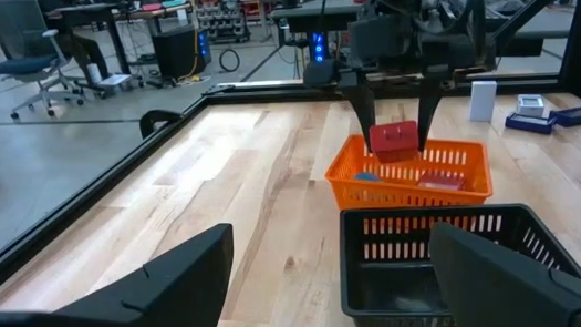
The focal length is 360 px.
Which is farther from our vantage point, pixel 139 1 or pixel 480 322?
pixel 139 1

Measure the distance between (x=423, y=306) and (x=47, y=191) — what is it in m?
2.517

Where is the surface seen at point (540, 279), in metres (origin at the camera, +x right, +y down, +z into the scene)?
(0.048, 0.022, 0.066)

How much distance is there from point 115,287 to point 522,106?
2.175ft

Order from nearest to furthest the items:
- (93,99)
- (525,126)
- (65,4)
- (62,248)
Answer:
(62,248) → (525,126) → (65,4) → (93,99)

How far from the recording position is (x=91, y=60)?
3.703 meters

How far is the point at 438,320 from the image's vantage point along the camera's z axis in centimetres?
22.0

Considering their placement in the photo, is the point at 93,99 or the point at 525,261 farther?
the point at 93,99

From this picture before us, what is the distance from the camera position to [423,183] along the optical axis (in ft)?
1.293

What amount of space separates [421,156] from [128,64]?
414.2 cm

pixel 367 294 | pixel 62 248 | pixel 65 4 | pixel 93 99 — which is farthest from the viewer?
pixel 93 99

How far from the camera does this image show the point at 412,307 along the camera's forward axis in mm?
276

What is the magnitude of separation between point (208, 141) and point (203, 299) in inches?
22.00

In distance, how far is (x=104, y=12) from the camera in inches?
131.03

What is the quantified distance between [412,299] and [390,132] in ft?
0.521

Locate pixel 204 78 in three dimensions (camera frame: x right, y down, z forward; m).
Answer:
(-0.918, -0.908, 3.877)

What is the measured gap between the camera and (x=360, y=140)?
42.7cm

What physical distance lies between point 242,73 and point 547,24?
304.0 cm

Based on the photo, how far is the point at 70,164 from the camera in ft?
8.313

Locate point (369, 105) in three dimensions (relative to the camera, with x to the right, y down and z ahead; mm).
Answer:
(84, -61, 381)

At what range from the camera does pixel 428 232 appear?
303 mm

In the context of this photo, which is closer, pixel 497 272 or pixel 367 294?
pixel 497 272

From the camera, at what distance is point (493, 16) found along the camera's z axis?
93.1 cm
